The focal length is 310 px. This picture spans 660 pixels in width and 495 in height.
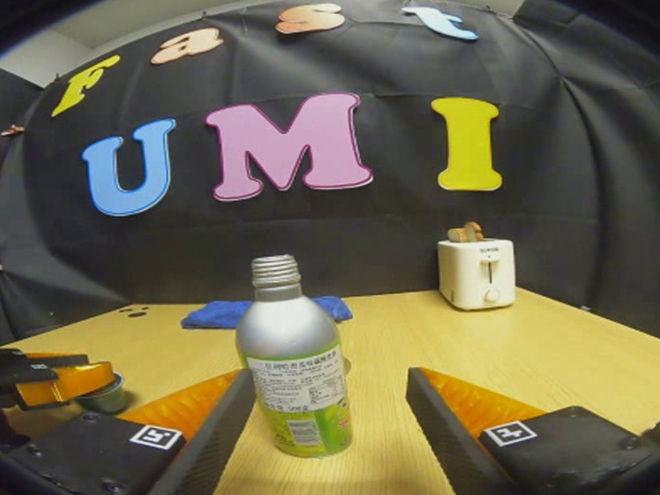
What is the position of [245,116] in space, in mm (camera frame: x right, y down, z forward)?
(-201, -375, 687)

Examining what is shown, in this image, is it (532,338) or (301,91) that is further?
(301,91)

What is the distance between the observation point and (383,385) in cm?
29.2

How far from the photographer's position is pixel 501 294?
0.52m

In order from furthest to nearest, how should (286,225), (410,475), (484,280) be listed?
(286,225) > (484,280) > (410,475)

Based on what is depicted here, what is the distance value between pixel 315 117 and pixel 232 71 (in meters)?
0.30

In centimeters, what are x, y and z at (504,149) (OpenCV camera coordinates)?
(43.6, -29.5, 65.7)

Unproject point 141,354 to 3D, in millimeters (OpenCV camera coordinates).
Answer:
(-300, 184, 397)

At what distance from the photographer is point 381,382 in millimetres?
299

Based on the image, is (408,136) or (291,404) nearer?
(291,404)

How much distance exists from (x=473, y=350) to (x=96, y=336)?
2.307ft

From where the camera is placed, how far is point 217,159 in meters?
0.71

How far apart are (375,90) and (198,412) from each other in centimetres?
78.7

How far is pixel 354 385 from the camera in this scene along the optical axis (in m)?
0.30

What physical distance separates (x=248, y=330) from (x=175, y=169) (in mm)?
708

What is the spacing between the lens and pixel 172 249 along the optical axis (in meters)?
0.74

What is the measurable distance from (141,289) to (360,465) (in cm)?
83.4

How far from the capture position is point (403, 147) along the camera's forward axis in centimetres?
67.9

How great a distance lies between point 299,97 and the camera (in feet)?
2.24

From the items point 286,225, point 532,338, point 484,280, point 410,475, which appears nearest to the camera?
point 410,475

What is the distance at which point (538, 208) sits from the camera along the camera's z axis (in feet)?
2.19

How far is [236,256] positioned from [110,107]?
2.332 ft

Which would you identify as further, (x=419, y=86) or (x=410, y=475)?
(x=419, y=86)
